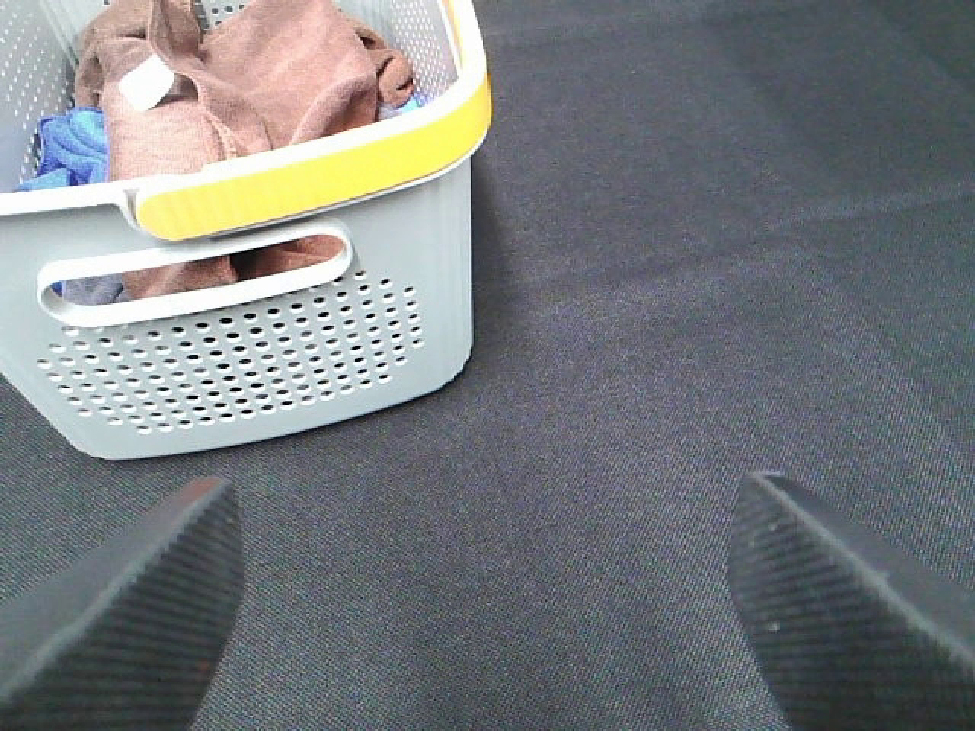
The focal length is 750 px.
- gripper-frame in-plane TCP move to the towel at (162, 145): 0.18m left / 0.02m up
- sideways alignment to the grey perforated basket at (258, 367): 0.11m left
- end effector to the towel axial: 0.36m
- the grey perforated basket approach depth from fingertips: 0.24m
